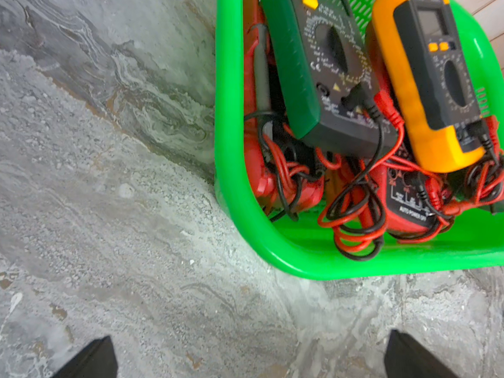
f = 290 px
1. Relative to the gripper's current aim, how far over and up or down is the dark green multimeter seen at (322,59)?
right by 4.6 cm, then up by 7.0 cm
2. If the hand keeps moving straight where it points, how far until the fingertips are level with the dark green multimeter seen at (322,59)?
13.7 cm
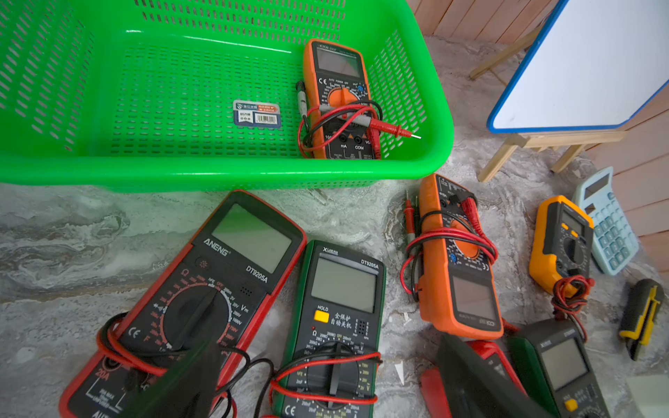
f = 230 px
3. Relative to the gripper's current aim, how far over and up or down is the orange multimeter seen at (335,74)?
right by 0.8 cm, then up by 10.1 cm
4. If the hand keeps moving straight where it points, how far until the fingertips are level with the orange multimeter seen at (335,74)?
26.3 cm
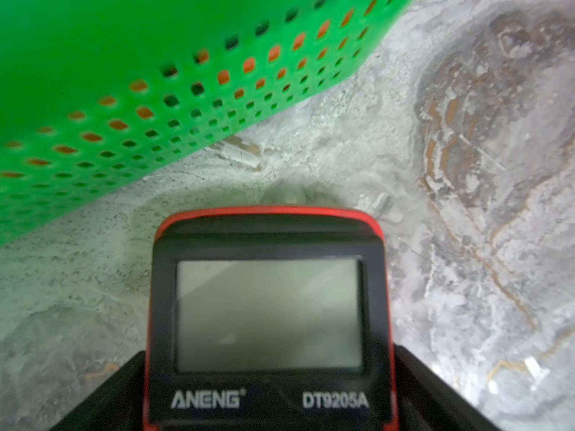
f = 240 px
5. Relative to the gripper's current aim, how far over and up or down is the bright green perforated plastic basket seen at (139,78)?
left by 2.9 cm, then up by 9.0 cm
